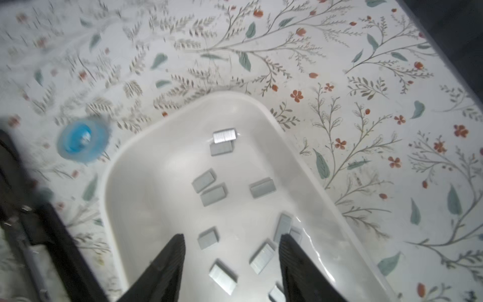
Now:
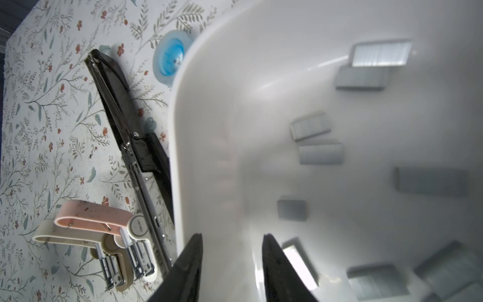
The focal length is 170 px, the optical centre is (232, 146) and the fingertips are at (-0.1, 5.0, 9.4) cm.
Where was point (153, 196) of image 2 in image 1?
[42, 269]
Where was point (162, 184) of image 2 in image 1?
[56, 255]
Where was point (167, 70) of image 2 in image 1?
[72, 147]
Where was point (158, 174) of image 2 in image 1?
[51, 245]
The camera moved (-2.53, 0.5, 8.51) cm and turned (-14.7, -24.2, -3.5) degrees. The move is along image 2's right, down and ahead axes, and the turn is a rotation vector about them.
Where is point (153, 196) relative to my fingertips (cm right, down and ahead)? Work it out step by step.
In image 1: (42, 269)
Lens distortion: small, but non-square pixels can throw off triangulation
Estimated depth ≈ 15.9 cm
Right of the camera ≈ -7.5 cm
Down from the camera ≈ 4.3 cm
Offset = (right, down, depth) - fingertips = (-7.5, 4.3, 15.9) - (-0.1, 5.0, 9.4) = (-7.4, -0.7, 6.5) cm
If I closed now, would that point be between the fingertips? no
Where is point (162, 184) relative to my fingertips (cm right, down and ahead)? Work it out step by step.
In image 1: (56, 255)
Lens distortion: small
With the camera's turn undone = (56, 255) rotated by (14.7, 24.2, 3.5) degrees = (170, 178)
Parallax in x = 170 - 162 = 8 px, too small to triangulate
Estimated depth ≈ 16.6 cm
Right of the camera ≈ -6.8 cm
Down from the camera ≈ 3.4 cm
Offset = (right, down, depth) - fingertips = (-6.8, 3.4, 16.6) - (-0.1, 5.0, 9.4) = (-6.7, -1.6, 7.2) cm
If I closed now, would that point be between the fingertips? no
